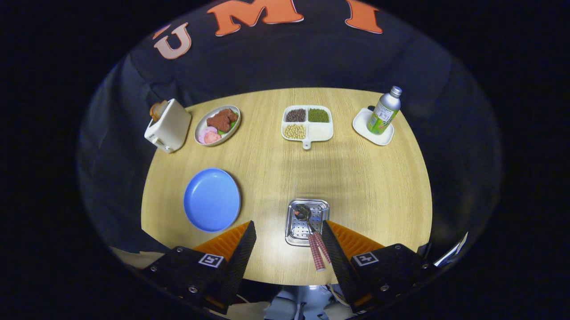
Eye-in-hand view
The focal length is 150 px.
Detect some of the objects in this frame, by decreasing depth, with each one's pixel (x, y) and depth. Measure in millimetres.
1. oval plate with food: [219, 124]; 468 mm
2. white divided dish: [359, 123]; 412 mm
3. white divided dish: [314, 131]; 411 mm
4. white toaster: [168, 134]; 395 mm
5. blue plate: [211, 199]; 369 mm
6. green bottle: [388, 106]; 264 mm

